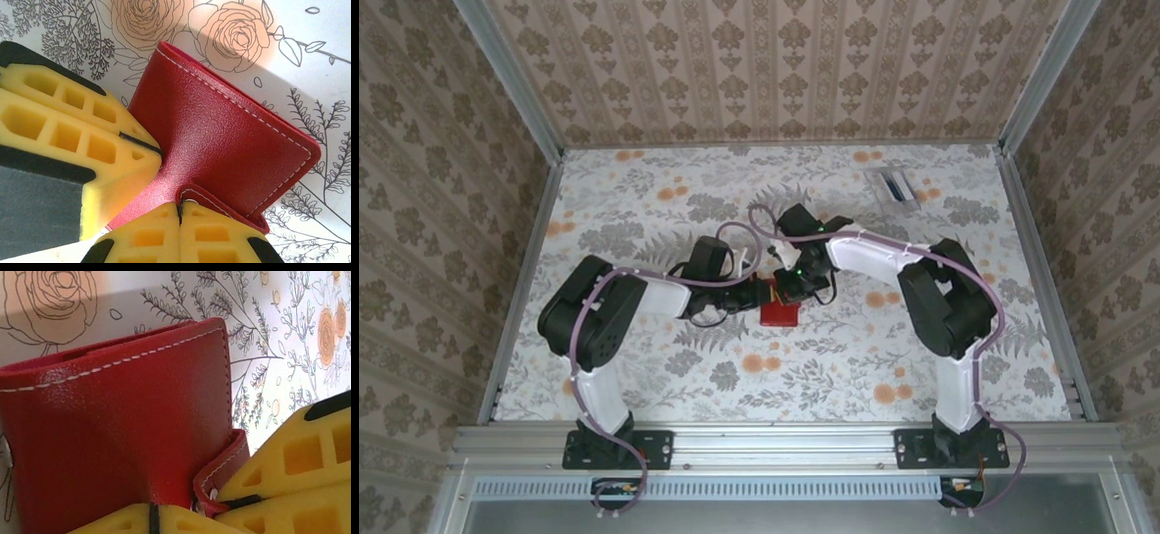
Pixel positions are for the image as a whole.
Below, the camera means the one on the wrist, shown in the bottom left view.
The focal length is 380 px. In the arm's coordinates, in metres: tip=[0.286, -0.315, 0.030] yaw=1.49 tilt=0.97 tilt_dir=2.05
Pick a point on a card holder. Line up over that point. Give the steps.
Card holder: at (115, 426)
Going straight down, the gripper lands at: (108, 509)
Offset right in the image ≈ -0.013 m
Offset up in the image ≈ 0.025 m
Image right, in the arm's axes = (cos(yaw), sin(yaw)) = (cos(1.49), sin(1.49)) = (0.081, 0.997)
Image up, in the arm's axes = (-sin(yaw), cos(yaw)) = (-0.997, 0.081)
Move = offset right × image right + offset up × image up = -0.013 × (0.081, 0.997) + 0.025 × (-0.997, 0.081) = (-0.026, -0.011) m
Target = tip + move = (0.286, -0.315) + (-0.026, -0.011) = (0.260, -0.326) m
Distance to move = √((-0.026)² + (-0.011)²) = 0.028 m
Lined up to begin with (within 0.02 m)? 0.028 ≥ 0.02, so no
